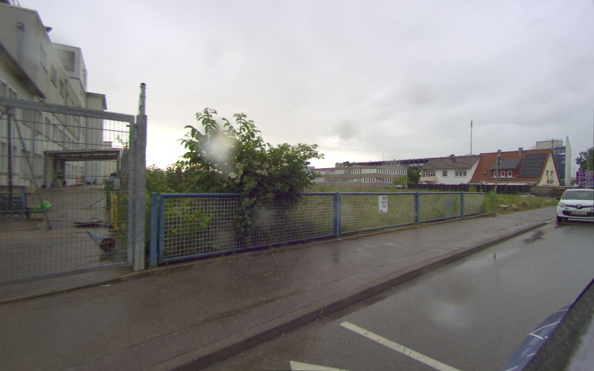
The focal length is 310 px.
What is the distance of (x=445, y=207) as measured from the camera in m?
12.0

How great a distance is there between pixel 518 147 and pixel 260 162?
224 ft

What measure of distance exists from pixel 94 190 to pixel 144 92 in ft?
4.80

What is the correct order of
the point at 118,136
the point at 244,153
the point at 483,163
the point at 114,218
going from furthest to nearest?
1. the point at 483,163
2. the point at 118,136
3. the point at 244,153
4. the point at 114,218

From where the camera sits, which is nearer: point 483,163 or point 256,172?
point 256,172

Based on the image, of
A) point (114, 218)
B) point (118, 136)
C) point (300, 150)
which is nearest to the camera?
point (114, 218)

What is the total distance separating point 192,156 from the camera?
5425mm

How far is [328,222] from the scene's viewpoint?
24.8ft

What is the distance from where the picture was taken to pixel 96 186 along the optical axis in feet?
12.7

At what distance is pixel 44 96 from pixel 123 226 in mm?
23748

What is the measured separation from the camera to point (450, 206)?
12.6m

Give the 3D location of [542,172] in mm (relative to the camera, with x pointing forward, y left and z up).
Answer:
(53216, -43223, 1590)

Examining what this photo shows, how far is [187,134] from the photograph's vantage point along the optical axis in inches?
227

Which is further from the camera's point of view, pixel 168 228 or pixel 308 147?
pixel 308 147

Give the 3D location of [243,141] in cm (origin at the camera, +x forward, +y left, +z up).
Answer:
(668, 108, 84)

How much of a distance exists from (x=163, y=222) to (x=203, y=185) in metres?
1.43

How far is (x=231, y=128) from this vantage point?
5.85 meters

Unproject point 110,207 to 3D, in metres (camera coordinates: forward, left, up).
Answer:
(4.10, 2.43, -0.33)

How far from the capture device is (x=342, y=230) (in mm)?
7794

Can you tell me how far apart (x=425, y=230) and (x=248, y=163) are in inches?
234

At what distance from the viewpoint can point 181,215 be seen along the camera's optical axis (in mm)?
4947

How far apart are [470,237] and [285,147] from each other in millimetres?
5248

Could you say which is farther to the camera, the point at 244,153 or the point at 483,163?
the point at 483,163
